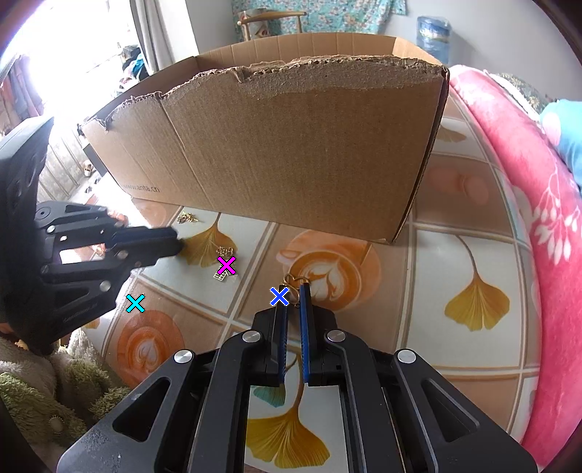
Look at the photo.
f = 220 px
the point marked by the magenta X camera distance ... 16.2cm
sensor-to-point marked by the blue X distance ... 11.9cm
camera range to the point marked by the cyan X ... 15.0cm
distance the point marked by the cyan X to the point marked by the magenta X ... 9.5cm
